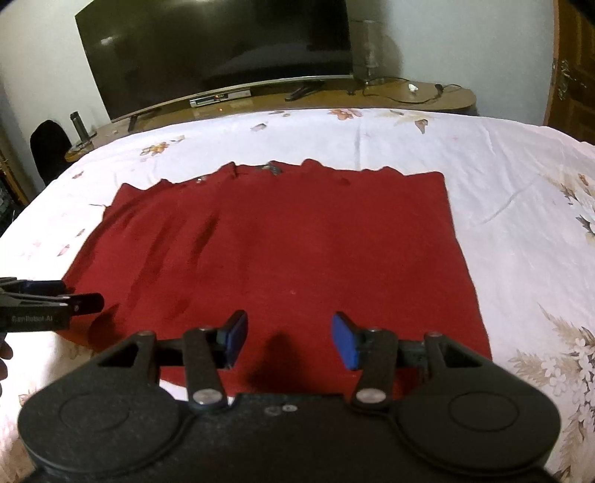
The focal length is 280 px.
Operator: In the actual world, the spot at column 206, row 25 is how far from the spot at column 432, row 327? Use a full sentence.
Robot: The vector from the spot at column 206, row 25 to the spot at column 432, row 327 has a length of 43.9 in.
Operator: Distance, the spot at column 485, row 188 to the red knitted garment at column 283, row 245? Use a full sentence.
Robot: A string stretched from the spot at column 485, row 188 to the red knitted garment at column 283, row 245 would measure 10.7 in.
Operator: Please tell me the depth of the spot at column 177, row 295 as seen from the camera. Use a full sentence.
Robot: The distance from the camera to the spot at column 177, row 295 is 8.9 in.
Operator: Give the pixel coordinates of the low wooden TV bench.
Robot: column 409, row 97
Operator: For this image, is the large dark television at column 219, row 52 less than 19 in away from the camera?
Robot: No
